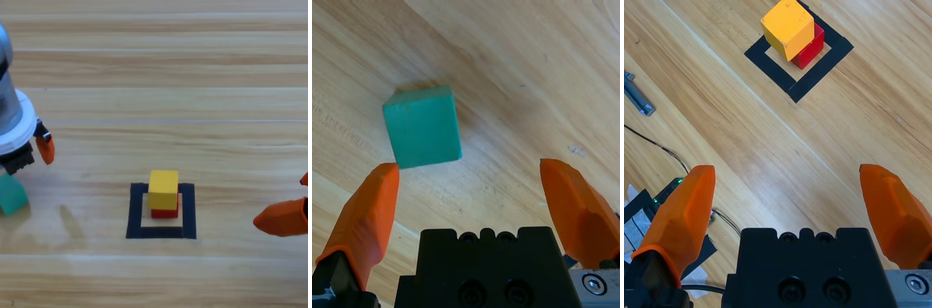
Check if point (473, 94) is closer to camera than the green cube near (423, 127).
=> No.
How far are point (345, 137) and the green cube near (423, 127) from each other?
=> 3.0 in.
Camera distance of point (536, 246)?
=> 3.0 in.
Could you estimate how far point (605, 286) is from the camera?
=> 2.8 in.
